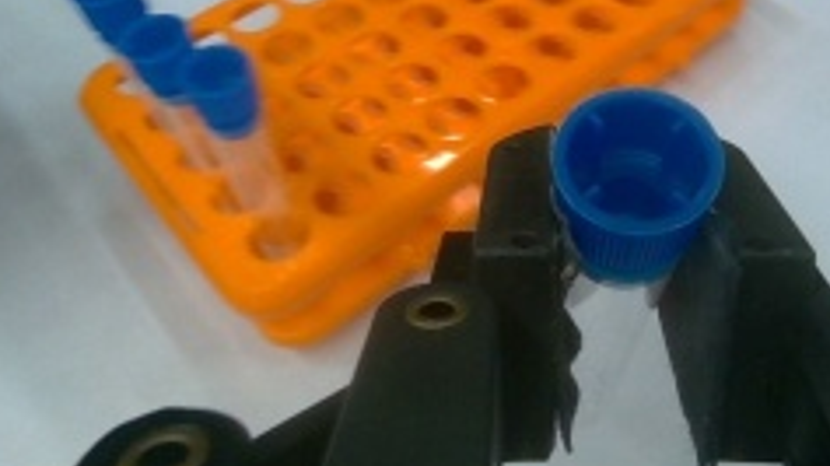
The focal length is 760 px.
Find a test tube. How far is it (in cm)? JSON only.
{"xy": [218, 78], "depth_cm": 17.1}
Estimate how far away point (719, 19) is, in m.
0.322
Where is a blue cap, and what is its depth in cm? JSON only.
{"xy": [635, 148], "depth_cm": 8.6}
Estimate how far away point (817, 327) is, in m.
0.069
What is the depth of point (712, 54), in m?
0.336
